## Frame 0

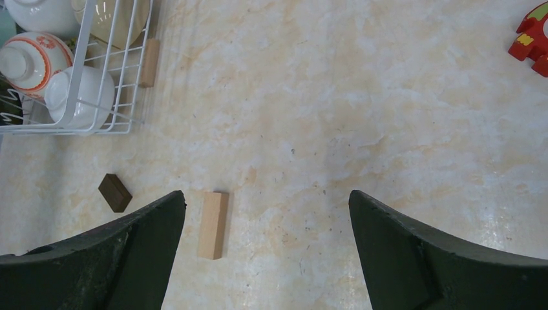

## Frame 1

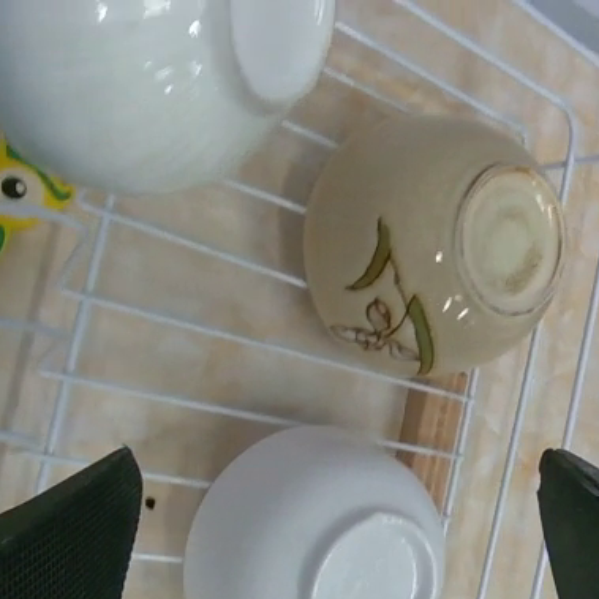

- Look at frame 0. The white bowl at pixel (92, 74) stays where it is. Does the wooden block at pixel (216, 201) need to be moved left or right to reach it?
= left
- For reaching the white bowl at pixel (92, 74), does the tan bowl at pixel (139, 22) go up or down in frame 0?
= down
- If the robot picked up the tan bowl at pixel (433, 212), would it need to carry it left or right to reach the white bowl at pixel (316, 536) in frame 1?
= left
